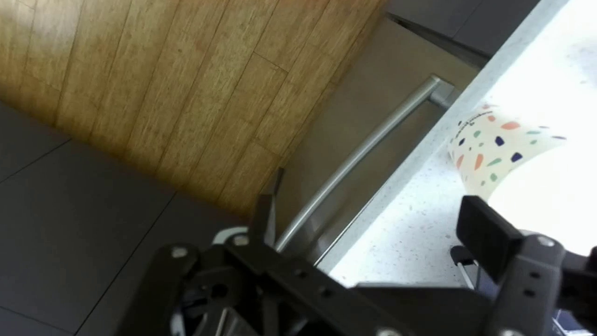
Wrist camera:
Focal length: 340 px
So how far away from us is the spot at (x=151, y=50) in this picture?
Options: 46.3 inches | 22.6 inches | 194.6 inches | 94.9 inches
46.3 inches
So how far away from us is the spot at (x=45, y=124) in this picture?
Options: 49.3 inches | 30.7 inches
49.3 inches
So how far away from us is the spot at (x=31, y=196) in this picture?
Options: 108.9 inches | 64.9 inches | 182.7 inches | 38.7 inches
38.7 inches
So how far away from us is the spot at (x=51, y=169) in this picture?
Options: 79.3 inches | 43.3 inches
43.3 inches
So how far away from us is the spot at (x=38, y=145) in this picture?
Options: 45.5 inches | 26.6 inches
45.5 inches
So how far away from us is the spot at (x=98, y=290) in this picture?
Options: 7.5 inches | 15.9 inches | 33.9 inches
33.9 inches
